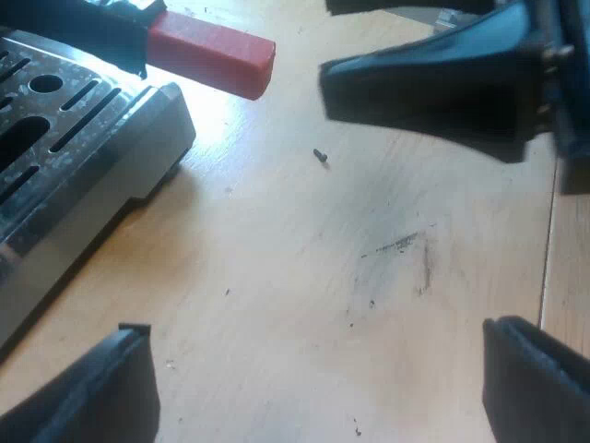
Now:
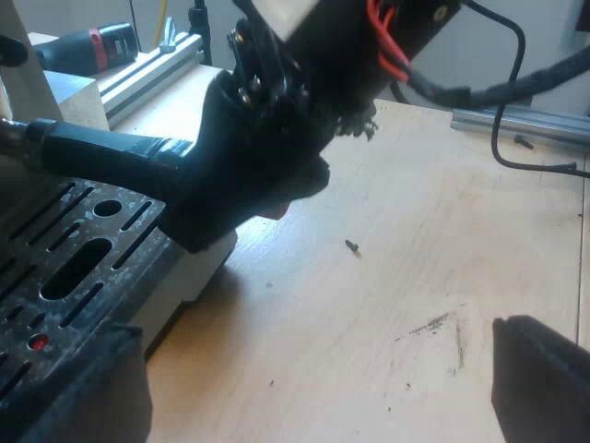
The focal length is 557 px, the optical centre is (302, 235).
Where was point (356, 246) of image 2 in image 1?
[325, 157]
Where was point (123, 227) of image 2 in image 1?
[64, 106]
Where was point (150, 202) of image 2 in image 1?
[97, 81]
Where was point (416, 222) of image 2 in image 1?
[389, 137]
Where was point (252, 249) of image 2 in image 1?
[210, 151]
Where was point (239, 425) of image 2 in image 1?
[190, 334]
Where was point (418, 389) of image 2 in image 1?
[382, 307]
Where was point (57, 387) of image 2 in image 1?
on the gripper
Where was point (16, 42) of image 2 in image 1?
out of view
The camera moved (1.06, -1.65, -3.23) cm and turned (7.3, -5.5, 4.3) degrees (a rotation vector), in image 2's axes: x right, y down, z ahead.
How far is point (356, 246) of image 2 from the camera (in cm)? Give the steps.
In image 1: (325, 157)
Lens distortion: small
Without the rotation = (325, 157) rotated by (-7.3, 5.5, -4.3) degrees = (375, 225)
Disparity in y = 225 - 246 = -21 px
Pixels from centre = 225 - 235 = -10 px
Depth = (focal length * move down - pixels from centre * move ahead) / disparity = (557 * (-1.65) - (-10) * (-3.23)) / (-21) = (-919.05 - 32.3) / (-21) = -951.35 / (-21) = 45.3 cm
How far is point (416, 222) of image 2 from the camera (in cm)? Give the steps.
In image 1: (389, 137)
Lens distortion: small
Without the rotation = (389, 137) rotated by (-7.3, 5.5, -4.3) degrees = (438, 200)
Disparity in x = 438 - 416 = 22 px
Pixels from centre = 438 - 302 = 136 px
Depth = (focal length * move right - pixels from centre * move ahead) / disparity = (557 * 1.06 - 136 * (-3.23)) / 22 = (590.42 - (-439.28)) / 22 = 1029.7 / 22 = 46.8 cm
